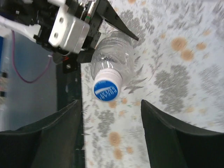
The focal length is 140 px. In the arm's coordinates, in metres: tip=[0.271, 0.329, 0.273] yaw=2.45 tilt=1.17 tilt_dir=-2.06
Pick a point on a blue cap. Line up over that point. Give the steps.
Blue cap: at (105, 89)
Where the gripper would land: (110, 103)
Gap right in the picture ≈ 0.002 m
Gap up in the picture ≈ 0.011 m
Picture right, in the arm's axes = (cos(yaw), sin(yaw)) = (cos(2.45), sin(2.45)) = (-0.770, 0.638)
Picture up, in the arm's axes = (-sin(yaw), cos(yaw)) = (-0.638, -0.770)
Move = gap right * picture right + gap up * picture up = 0.002 * (-0.770, 0.638) + 0.011 * (-0.638, -0.770) = (-0.009, -0.007) m
Goal = tip + move = (0.271, 0.329) + (-0.009, -0.007) = (0.262, 0.322) m
Distance to move = sqrt((-0.009)^2 + (-0.007)^2) = 0.011 m
Already lined up (within 0.02 m)? 0.011 < 0.02, so yes
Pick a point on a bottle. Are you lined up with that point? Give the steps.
Bottle: at (113, 59)
Where the gripper would land: (110, 103)
Gap right in the picture ≈ 0.001 m
Gap up in the picture ≈ 0.052 m
Picture right, in the arm's axes = (cos(yaw), sin(yaw)) = (cos(2.45), sin(2.45)) = (-0.770, 0.638)
Picture up, in the arm's axes = (-sin(yaw), cos(yaw)) = (-0.638, -0.770)
Move = gap right * picture right + gap up * picture up = 0.001 * (-0.770, 0.638) + 0.052 * (-0.638, -0.770) = (-0.034, -0.039) m
Goal = tip + move = (0.271, 0.329) + (-0.034, -0.039) = (0.237, 0.290) m
Distance to move = sqrt((-0.034)^2 + (-0.039)^2) = 0.052 m
Lined up (within 0.02 m)? 0.052 >= 0.02, so no
